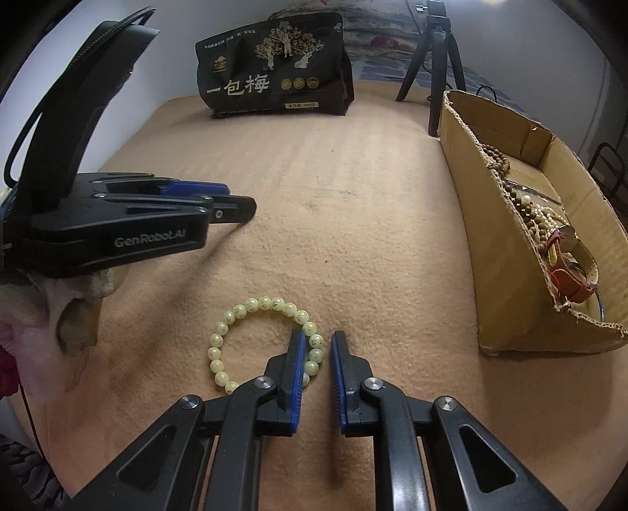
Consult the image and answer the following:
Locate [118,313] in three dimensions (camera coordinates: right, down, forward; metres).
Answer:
(-0.154, 0.032, 0.140)

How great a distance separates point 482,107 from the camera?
6.88 inches

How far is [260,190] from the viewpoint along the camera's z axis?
0.189 meters

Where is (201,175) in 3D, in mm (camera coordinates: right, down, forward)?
(-119, -101, 217)

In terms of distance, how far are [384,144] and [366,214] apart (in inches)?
4.37

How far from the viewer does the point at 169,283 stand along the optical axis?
0.490 feet

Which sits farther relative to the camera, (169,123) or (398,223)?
(169,123)

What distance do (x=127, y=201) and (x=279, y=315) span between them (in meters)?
0.097

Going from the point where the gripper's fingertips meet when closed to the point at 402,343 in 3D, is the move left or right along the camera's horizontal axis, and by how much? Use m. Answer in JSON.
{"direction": "right", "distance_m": 0.044}

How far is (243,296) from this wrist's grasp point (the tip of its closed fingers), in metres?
0.050

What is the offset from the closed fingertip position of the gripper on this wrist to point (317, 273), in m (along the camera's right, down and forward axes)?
(0.000, -0.036, 0.013)

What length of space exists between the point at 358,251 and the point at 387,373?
75 mm

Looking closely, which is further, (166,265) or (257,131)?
(257,131)

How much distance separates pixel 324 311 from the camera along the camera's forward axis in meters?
0.129

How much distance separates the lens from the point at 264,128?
0.260 meters

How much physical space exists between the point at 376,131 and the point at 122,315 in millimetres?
308

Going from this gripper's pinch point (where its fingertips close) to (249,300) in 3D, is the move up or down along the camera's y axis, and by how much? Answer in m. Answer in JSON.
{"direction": "up", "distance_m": 0.021}

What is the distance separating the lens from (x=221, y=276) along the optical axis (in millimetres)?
147

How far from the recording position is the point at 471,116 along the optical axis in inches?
7.46

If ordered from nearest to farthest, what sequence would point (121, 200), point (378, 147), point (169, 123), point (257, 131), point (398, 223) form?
point (121, 200)
point (398, 223)
point (378, 147)
point (257, 131)
point (169, 123)

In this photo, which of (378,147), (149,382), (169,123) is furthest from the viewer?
(169,123)

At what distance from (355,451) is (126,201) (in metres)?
0.151

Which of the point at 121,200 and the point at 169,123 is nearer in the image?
the point at 121,200

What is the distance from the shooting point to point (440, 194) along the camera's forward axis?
17.1 centimetres

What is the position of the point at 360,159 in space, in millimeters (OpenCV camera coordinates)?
(41, -104, 202)

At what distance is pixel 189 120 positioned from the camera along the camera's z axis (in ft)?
1.087

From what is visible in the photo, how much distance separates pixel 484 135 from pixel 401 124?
0.350 feet
